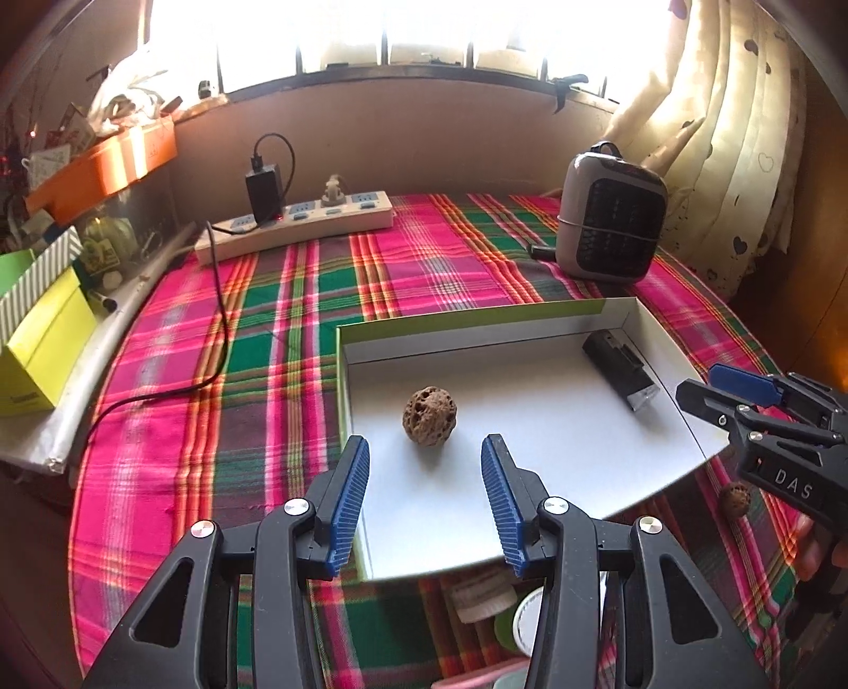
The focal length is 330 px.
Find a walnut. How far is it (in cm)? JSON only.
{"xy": [431, 410], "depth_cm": 16.7}
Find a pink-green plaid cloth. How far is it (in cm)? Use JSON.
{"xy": [225, 453], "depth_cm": 17.0}
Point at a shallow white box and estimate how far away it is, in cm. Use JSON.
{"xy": [519, 376], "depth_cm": 21.5}
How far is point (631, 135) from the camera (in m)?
0.40
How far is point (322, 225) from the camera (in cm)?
34.6
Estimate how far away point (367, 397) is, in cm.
20.1
